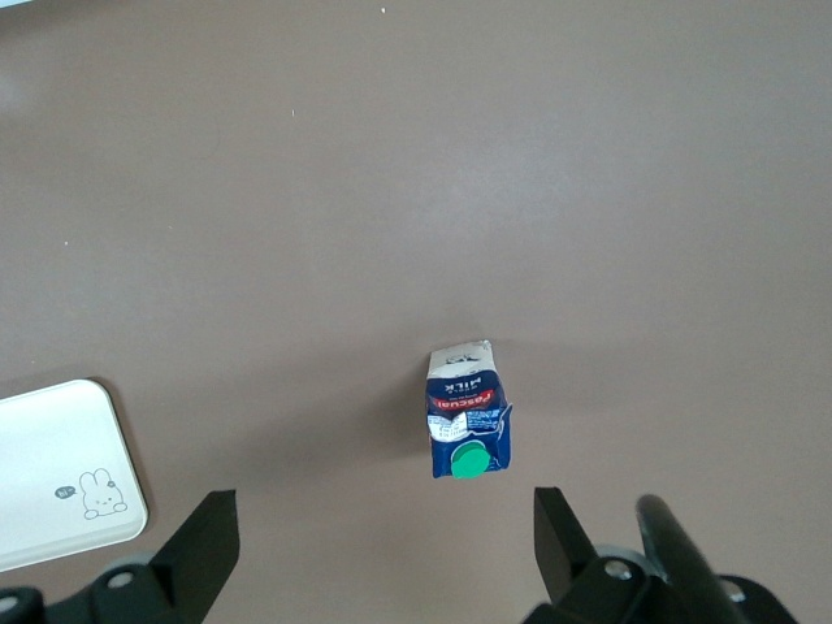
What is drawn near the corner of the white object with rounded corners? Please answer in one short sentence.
A simple outline of a rabbit is drawn there, with a small dark speech bubble beside it.
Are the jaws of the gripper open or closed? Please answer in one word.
Open
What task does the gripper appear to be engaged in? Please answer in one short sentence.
The gripper appears to be approaching a small milk carton, possibly to pick it up.
What depth does the camera see the milk located at x=468, y=417 at? Answer in a sentence.
It's roughly 428mm from the lens.
Tell me whether the milk located at x=468, y=417 is left or right of the end effector. Answer in a sentence.
Pretty sure it's right.
